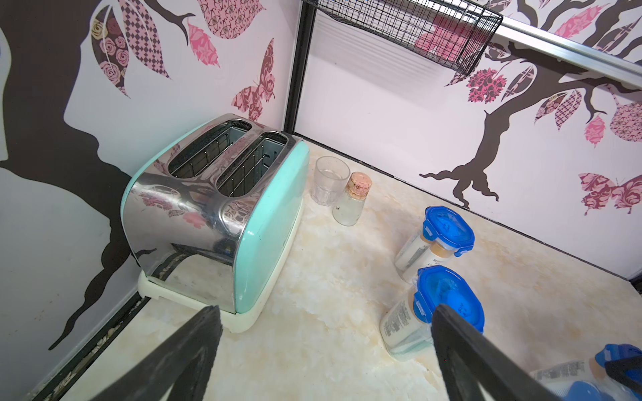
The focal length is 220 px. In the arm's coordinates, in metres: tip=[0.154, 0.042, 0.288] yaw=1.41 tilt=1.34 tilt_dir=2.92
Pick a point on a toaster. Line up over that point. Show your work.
Toaster: at (180, 201)
Going straight down, the gripper lands: below the picture
Offset right in the picture ≈ -0.135 m
Offset up in the picture ≈ 0.139 m
Picture right, in the arm's axes = (cos(yaw), sin(yaw)) = (cos(1.41), sin(1.41)) = (0.160, 0.987)
Picture up, in the arm's axes = (-sin(yaw), cos(yaw)) = (-0.987, 0.160)
Move = offset right × picture right + offset up × picture up = -0.135 × (0.160, 0.987) + 0.139 × (-0.987, 0.160) = (-0.159, -0.111) m
Goal = tip + move = (0.154, 0.042) + (-0.159, -0.111) = (-0.005, -0.069) m
Distance to move = √((-0.159)² + (-0.111)²) = 0.194 m
Lined up already (within 0.02 m)? 0.194 ≥ 0.02, so no
